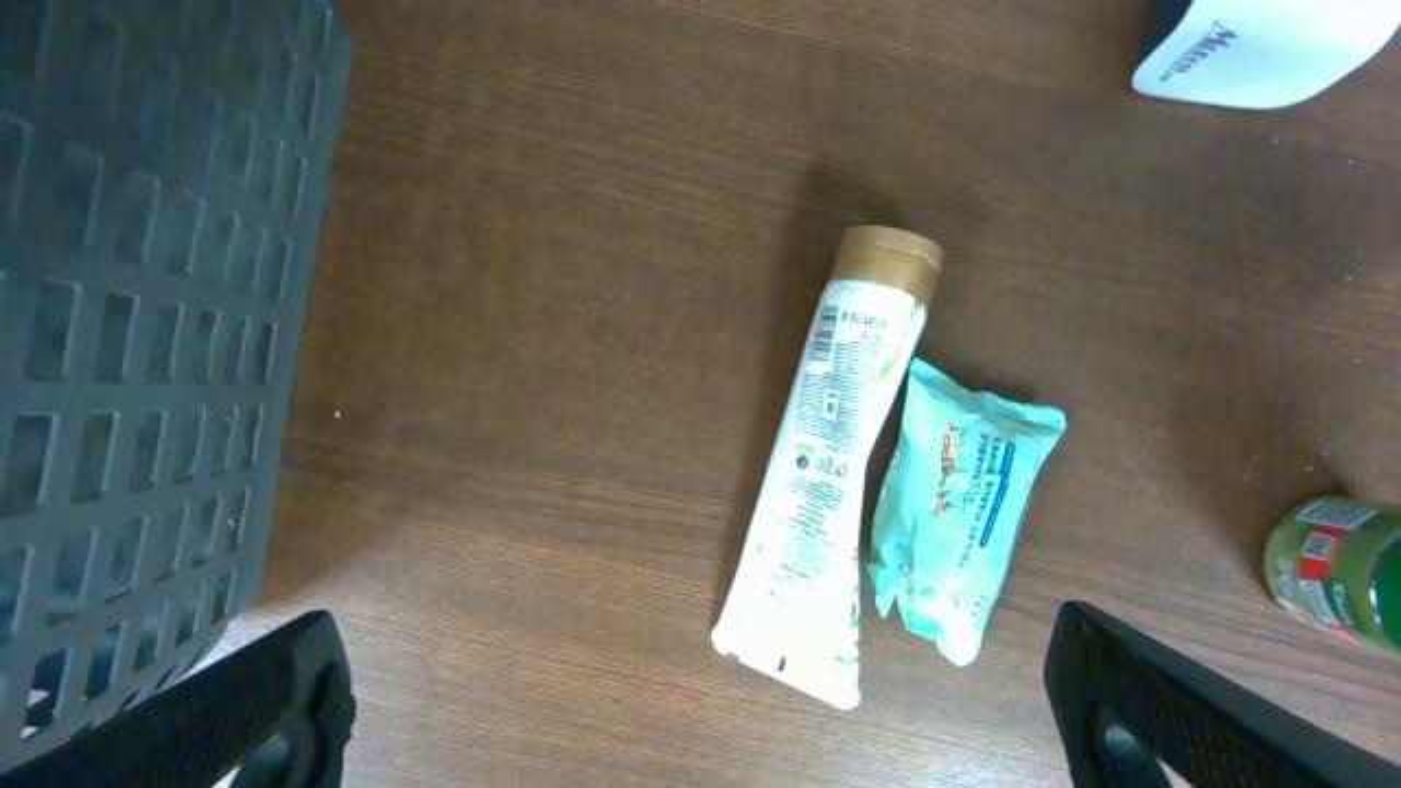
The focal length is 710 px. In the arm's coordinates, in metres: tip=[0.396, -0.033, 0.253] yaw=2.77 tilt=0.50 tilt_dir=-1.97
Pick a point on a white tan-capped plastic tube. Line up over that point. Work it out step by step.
White tan-capped plastic tube: pixel (784, 631)
Spot straight below the gripper: (693, 484)
Error right in the picture ≈ 0.042 m
Error up in the picture ≈ -0.064 m
Picture right, in the arm's axes = (cos(yaw), sin(yaw)) = (cos(2.77), sin(2.77)) = (-0.932, 0.363)
Picture up, in the arm's axes = (-sin(yaw), cos(yaw)) = (-0.363, -0.932)
Move = error right · picture right + error up · picture up = 0.042 · (-0.932, 0.363) + (-0.064) · (-0.363, -0.932) = (-0.016, 0.075) m
Goal = tip + move = (0.396, -0.033) + (-0.016, 0.075) = (0.380, 0.042) m
Length of the move = √((-0.016)² + 0.075²) = 0.077 m
Lined up already (within 0.02 m)? 0.077 ≥ 0.02, so no
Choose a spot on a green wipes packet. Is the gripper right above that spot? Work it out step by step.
Green wipes packet: pixel (979, 438)
Spot straight below the gripper: (693, 484)
Error right in the picture ≈ 0.129 m
Error up in the picture ≈ 0.024 m
Picture right, in the arm's axes = (cos(yaw), sin(yaw)) = (cos(2.77), sin(2.77)) = (-0.932, 0.363)
Picture up, in the arm's axes = (-sin(yaw), cos(yaw)) = (-0.363, -0.932)
Move = error right · picture right + error up · picture up = 0.129 · (-0.932, 0.363) + 0.024 · (-0.363, -0.932) = (-0.129, 0.024) m
Goal = tip + move = (0.396, -0.033) + (-0.129, 0.024) = (0.267, -0.009) m
Length of the move = √((-0.129)² + 0.024²) = 0.131 m
Lined up (within 0.02 m)? 0.131 ≥ 0.02, so no
